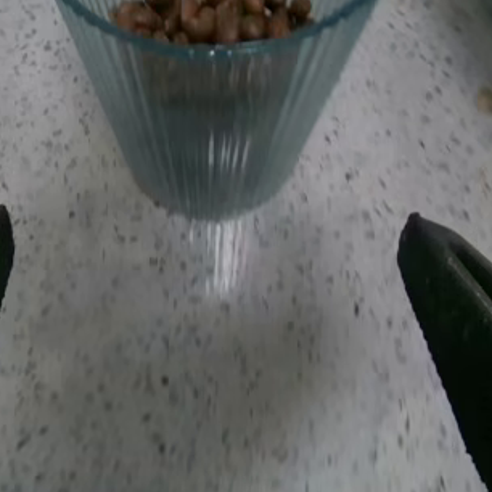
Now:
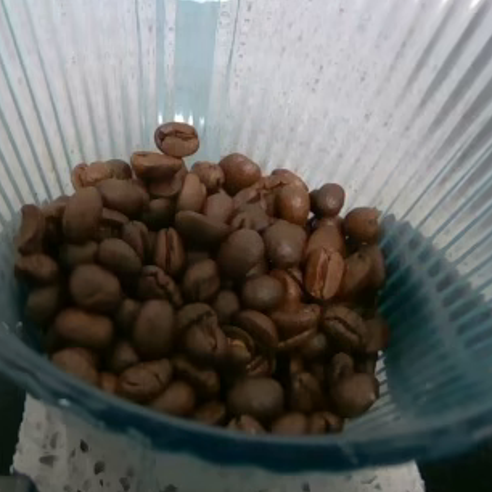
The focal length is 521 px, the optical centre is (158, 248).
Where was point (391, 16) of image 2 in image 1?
out of view
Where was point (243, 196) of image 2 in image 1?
[227, 7]
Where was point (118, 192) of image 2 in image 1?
[145, 20]
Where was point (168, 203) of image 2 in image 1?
[179, 22]
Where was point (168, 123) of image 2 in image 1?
out of view
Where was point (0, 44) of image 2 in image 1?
out of view
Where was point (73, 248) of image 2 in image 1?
hidden
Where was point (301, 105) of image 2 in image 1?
out of view
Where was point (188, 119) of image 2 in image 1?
out of view
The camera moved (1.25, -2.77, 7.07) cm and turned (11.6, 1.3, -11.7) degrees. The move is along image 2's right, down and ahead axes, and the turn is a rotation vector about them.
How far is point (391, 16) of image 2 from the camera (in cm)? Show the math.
In image 1: out of view, so can't triangulate
Depth: about 11.0 cm
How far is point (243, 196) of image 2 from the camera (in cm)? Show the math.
In image 1: (227, 7)
Lens distortion: small
With the camera's turn undone = (227, 7) rotated by (-11.6, -1.3, 11.7) degrees = (245, 142)
Disparity in y = 142 - 196 = -54 px
Pixels from centre = 142 - 248 = -106 px
Depth = (focal length * move down - pixels from centre * move ahead) / disparity = (521 * (-2.77) - (-106) * 7.07) / (-54) = (-1443.17 - (-749.42)) / (-54) = -693.75 / (-54) = 12.8 cm
